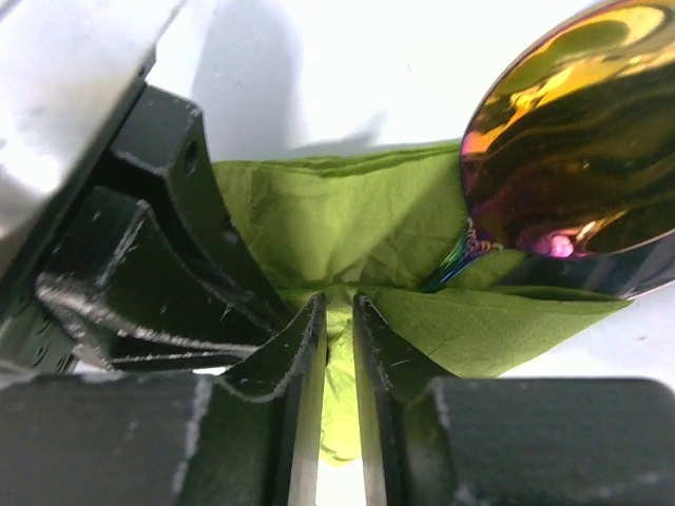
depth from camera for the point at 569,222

3.5in

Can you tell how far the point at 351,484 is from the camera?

9.1in

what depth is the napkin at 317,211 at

5.2in

